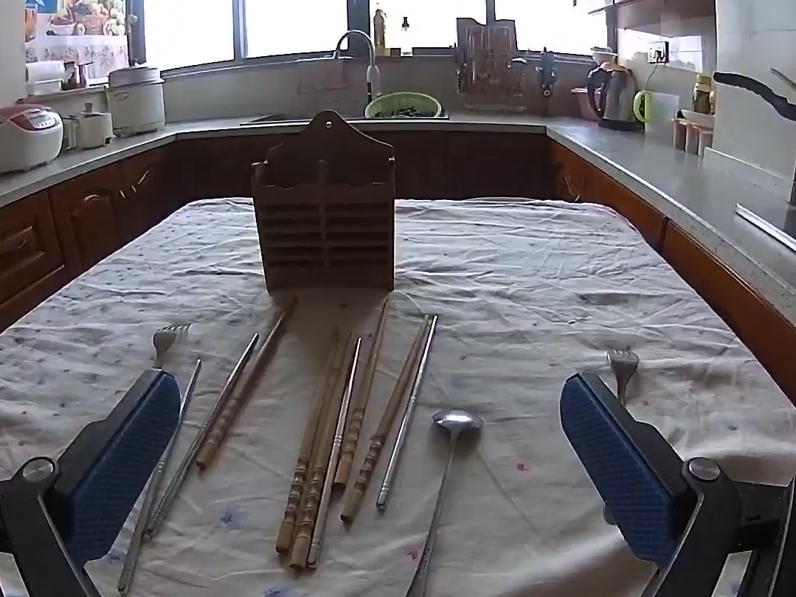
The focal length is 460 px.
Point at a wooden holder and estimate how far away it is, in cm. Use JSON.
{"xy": [324, 189], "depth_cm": 45.4}
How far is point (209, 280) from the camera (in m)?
0.514
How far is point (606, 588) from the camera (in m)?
0.153
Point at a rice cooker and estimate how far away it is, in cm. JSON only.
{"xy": [136, 88], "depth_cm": 169.2}
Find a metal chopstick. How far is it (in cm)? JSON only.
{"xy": [402, 432], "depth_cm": 28.4}
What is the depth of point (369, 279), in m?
0.488
